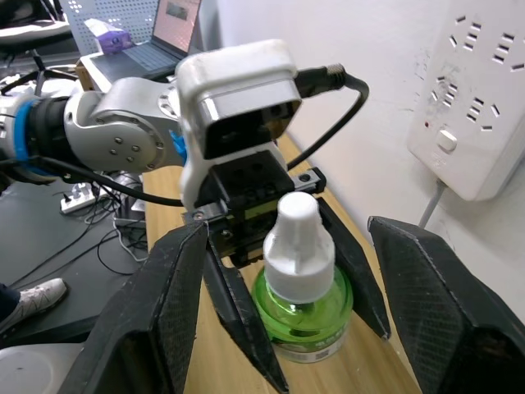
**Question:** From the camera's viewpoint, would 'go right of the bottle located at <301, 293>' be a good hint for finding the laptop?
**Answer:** no

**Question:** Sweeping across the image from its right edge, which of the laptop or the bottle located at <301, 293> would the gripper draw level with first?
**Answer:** the bottle

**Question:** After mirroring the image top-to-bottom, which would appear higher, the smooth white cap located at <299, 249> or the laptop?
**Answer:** the smooth white cap

